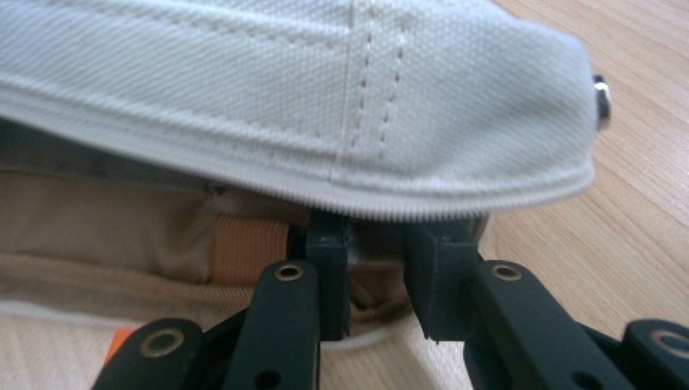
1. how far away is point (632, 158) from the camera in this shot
Depth: 14.3 cm.
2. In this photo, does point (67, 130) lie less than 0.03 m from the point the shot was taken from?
No
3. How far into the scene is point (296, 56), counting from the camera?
6.2 cm or so.
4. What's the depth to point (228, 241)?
Depth: 9.7 cm.
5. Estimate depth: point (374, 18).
Roughly 6.0 cm from the viewpoint.
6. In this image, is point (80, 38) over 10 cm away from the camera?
No
